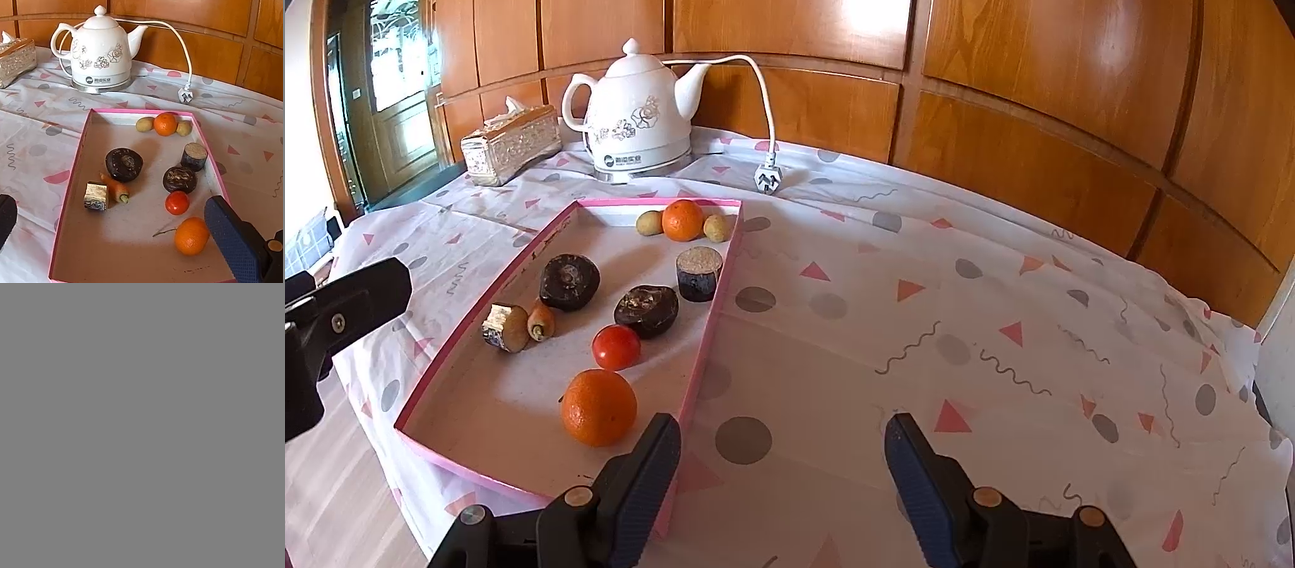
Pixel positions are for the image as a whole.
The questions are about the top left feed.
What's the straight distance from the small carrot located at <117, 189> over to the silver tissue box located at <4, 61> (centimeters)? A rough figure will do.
Approximately 48 centimeters

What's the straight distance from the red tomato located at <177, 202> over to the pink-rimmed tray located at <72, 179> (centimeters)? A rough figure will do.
Approximately 13 centimeters

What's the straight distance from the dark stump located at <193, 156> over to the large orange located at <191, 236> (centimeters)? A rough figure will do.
Approximately 13 centimeters

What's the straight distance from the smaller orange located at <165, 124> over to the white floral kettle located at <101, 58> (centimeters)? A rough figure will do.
Approximately 21 centimeters

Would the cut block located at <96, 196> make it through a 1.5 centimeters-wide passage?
No

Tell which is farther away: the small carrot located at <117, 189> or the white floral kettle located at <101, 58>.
The white floral kettle

